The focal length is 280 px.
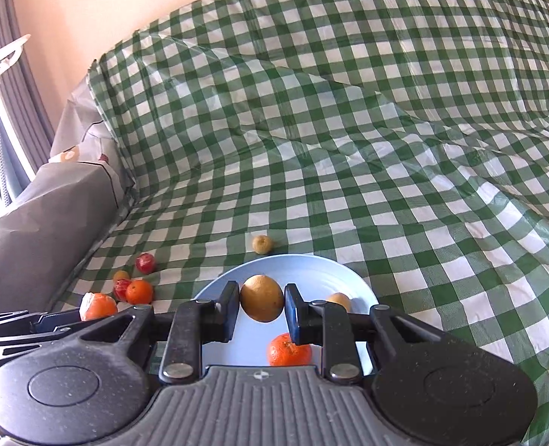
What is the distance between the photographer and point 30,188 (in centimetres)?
42.3

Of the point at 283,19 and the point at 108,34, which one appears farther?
the point at 108,34

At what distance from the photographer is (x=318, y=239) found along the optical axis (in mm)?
377

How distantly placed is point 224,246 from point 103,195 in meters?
0.32

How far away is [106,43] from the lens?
65.8 centimetres

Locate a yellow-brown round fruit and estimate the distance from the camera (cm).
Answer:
[262,298], 12.9 cm

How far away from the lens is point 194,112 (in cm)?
59.6

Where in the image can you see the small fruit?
[339,300]

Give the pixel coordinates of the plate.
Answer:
(303,272)

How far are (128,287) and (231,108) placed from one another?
0.44 meters

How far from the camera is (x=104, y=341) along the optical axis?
0.07m

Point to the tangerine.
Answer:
(288, 349)

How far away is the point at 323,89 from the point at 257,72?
0.15 m

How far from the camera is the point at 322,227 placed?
39.5 cm

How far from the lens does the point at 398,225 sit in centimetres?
35.6

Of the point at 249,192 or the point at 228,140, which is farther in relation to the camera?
the point at 228,140

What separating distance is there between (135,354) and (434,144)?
51.7 cm

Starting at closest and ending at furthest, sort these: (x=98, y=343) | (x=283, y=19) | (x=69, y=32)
(x=98, y=343) → (x=283, y=19) → (x=69, y=32)

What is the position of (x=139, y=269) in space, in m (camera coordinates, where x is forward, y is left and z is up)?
(0.389, 0.203, -0.070)

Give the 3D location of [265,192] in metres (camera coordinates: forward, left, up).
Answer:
(0.509, 0.016, 0.055)

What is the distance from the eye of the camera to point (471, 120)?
494 millimetres
